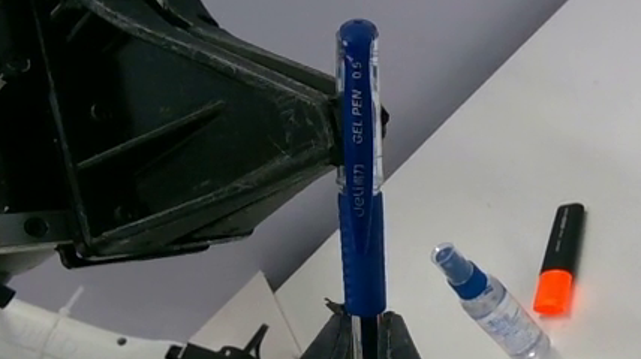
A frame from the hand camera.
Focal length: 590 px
- gripper aperture needed for the small blue-capped whitish bottle?
- 3.1 cm
